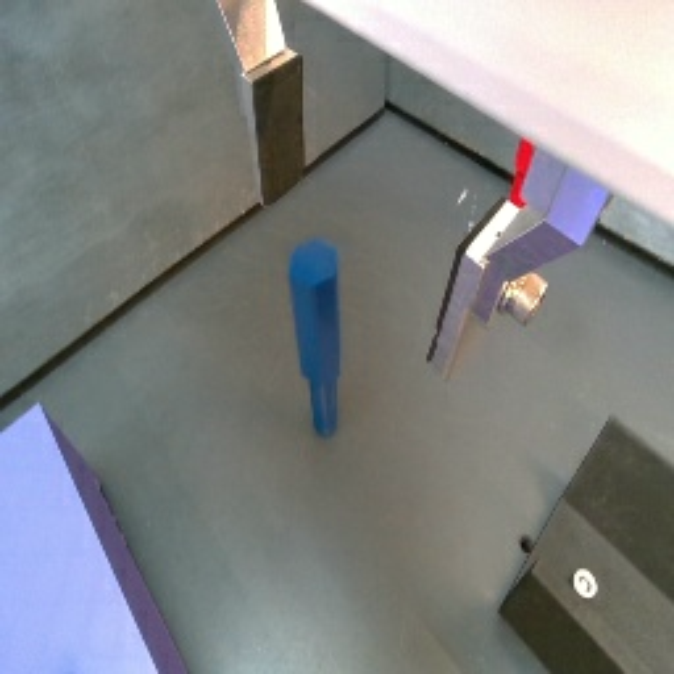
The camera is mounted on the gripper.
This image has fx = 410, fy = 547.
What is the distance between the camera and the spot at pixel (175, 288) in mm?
315 mm
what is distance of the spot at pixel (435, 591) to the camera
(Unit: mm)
203 mm
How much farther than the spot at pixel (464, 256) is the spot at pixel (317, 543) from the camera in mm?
110 mm
